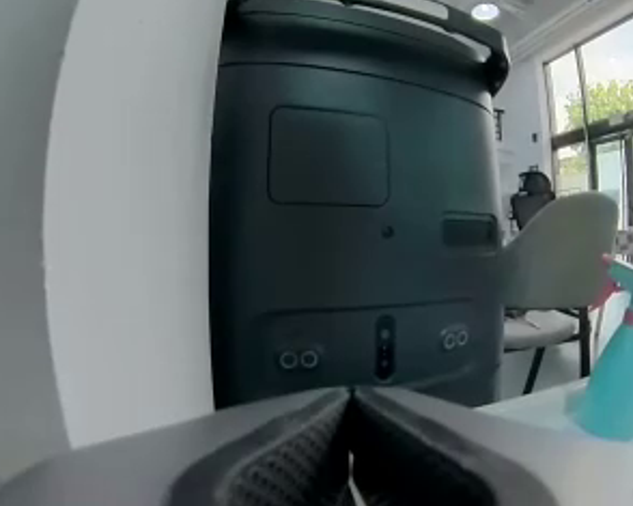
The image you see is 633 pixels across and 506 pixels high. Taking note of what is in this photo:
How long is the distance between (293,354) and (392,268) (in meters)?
0.164

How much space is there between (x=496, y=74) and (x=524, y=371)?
112.7 cm

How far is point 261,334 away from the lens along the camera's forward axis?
38.3 cm

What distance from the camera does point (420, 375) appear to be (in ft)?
1.404

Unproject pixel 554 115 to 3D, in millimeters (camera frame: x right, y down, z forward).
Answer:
(4261, -2459, 4657)

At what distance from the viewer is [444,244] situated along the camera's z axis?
1.408ft

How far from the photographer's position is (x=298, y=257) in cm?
38.2

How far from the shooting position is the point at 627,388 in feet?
0.802

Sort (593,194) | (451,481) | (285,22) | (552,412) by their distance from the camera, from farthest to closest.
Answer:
(593,194) > (285,22) > (552,412) > (451,481)

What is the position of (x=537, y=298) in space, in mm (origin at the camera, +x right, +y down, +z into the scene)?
(489, 108, 630)

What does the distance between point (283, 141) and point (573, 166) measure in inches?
238.52

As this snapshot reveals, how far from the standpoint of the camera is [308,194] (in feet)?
1.244

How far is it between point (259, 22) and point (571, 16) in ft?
19.856

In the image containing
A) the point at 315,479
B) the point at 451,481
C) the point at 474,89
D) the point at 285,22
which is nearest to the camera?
the point at 451,481

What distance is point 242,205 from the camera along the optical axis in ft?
1.230

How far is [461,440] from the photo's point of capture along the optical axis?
66 millimetres

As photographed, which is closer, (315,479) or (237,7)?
(315,479)

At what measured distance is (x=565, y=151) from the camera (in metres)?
4.518

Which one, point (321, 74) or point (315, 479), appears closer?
point (315, 479)

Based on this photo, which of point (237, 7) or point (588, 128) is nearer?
point (237, 7)

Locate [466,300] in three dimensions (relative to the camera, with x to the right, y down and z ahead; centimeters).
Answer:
(22.0, 7.2, 44.8)

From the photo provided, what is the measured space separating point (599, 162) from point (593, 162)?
0.110m

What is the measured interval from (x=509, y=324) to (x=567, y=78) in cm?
603.0
